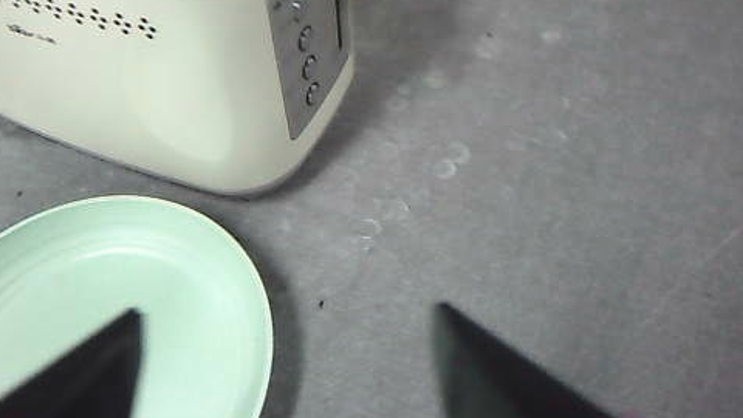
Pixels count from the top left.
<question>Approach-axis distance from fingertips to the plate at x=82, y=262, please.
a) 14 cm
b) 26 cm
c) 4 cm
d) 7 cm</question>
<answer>b</answer>
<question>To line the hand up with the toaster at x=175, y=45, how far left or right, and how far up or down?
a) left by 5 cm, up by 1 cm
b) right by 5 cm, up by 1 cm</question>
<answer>a</answer>
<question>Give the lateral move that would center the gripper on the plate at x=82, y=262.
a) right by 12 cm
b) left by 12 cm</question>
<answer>b</answer>
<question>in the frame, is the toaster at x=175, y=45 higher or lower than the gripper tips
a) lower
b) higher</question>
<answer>b</answer>
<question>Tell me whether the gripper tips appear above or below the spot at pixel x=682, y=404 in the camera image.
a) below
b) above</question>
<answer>b</answer>
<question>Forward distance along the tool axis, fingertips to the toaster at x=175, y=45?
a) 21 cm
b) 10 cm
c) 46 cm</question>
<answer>a</answer>
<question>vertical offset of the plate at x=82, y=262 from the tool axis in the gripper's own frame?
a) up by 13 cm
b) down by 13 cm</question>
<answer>b</answer>
